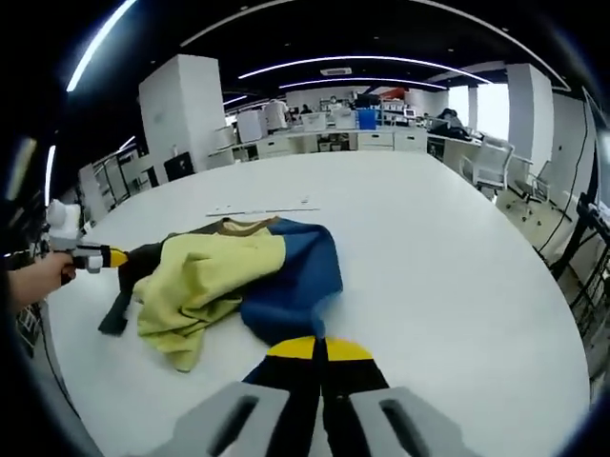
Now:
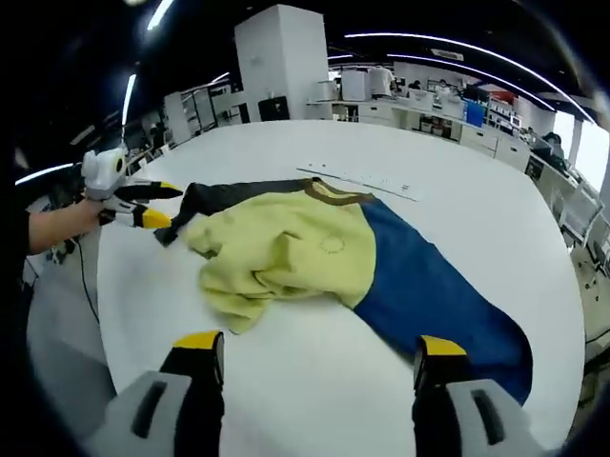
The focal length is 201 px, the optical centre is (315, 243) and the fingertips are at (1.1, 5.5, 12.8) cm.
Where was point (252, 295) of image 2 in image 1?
[186, 330]
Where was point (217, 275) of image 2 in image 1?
[152, 319]
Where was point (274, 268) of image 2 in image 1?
[197, 298]
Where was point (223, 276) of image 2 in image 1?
[155, 317]
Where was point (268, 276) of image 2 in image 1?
[193, 307]
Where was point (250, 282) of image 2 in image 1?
[178, 316]
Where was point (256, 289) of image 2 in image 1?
[186, 322]
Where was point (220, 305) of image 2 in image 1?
[160, 345]
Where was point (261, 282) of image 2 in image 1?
[188, 314]
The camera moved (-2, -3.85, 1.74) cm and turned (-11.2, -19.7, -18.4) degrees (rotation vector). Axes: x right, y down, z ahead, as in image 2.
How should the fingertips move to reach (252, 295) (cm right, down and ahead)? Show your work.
In image 1: (186, 330)
Lens distortion: too large to triangulate
Depth by eye ≈ 20.2 cm
Right of the camera ≈ -6.7 cm
Down from the camera ≈ 5.6 cm
From the fingertips = (right, down, depth) − fingertips = (-6.7, 5.6, 20.2) − (1.1, 5.5, 12.8) = (-7.8, 0.1, 7.4) cm
Would the fingertips close on that exact spot? no
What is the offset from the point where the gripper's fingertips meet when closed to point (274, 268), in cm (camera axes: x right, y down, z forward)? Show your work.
In image 1: (197, 298)
Lens distortion: noticeable, but triangulation still works here
With the camera's turn undone = (197, 298) rotated by (11.2, 19.7, 18.4) degrees = (274, 230)
Parallax in y = 230 − 268 = -38 px
Pixels from centre = 230 − 243 = -13 px
Depth = (focal length × move down − pixels from centre × move ahead) ÷ parallax = (201 × (-3.85) − (-13) × 1.74) ÷ (-38) = (-773.85 − (-22.62)) ÷ (-38) = -751.23 ÷ (-38) = 19.8 cm
Right of the camera = (x − centre x) × depth ÷ focal length = (274 − 315) × 19.8 ÷ 201 = -4.0 cm
Down from the camera = (y − centre y) × depth ÷ focal length = (268 − 243) × 19.8 ÷ 201 = 2.5 cm
From the fingertips = (right, down, depth) − fingertips = (-4.0, 2.5, 19.8) − (1.1, 5.5, 12.8) = (-5.1, -3.0, 7.0) cm
Would the fingertips close on that exact spot? no
